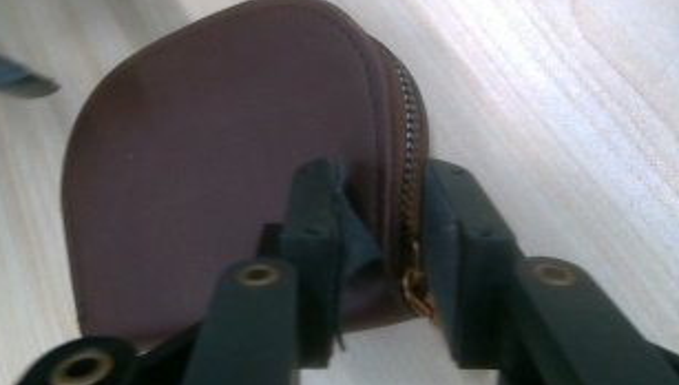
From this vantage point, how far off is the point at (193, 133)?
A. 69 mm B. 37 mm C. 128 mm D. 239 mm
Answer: C. 128 mm
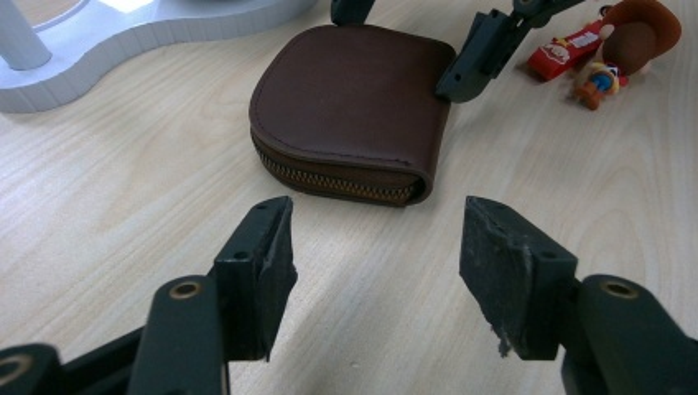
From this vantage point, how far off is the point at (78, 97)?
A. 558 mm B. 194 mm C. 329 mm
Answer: B. 194 mm
